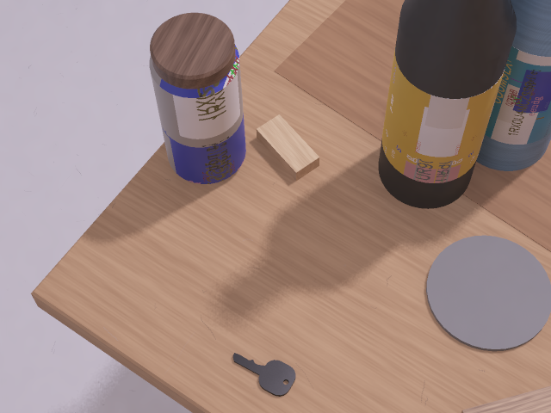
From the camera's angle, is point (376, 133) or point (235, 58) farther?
point (376, 133)

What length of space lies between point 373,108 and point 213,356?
10.10 inches

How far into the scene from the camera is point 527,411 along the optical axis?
0.683 metres

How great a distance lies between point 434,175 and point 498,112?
0.068 meters

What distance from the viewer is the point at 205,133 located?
0.735 meters

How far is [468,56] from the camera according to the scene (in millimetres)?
625

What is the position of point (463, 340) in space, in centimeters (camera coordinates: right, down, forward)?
(13.9, 9.9, 73.2)

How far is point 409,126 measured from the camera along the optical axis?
2.313ft

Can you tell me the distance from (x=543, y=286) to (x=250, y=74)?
30.6 centimetres

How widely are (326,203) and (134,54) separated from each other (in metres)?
1.279

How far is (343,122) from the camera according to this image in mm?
834

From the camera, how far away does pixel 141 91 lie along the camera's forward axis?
1.949 metres

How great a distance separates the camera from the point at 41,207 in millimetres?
1823

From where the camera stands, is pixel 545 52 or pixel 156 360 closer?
pixel 545 52

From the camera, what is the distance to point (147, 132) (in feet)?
6.241

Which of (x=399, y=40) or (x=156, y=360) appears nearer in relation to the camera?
(x=399, y=40)

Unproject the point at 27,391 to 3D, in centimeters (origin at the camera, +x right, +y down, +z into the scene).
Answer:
(-41.4, 31.0, 165.0)
